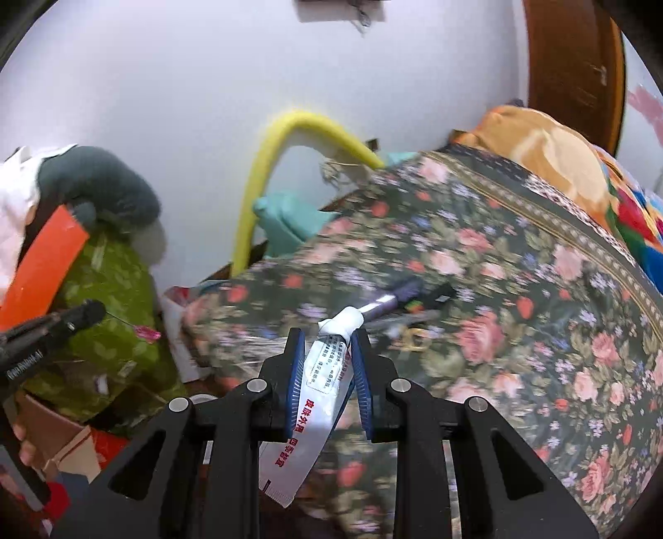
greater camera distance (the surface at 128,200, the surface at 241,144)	The surface at 241,144
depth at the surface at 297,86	72.5 cm
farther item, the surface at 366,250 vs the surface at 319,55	The surface at 319,55
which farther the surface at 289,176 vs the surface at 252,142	The surface at 289,176
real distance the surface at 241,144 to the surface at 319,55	44.9 cm
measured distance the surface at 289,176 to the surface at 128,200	60.2 cm
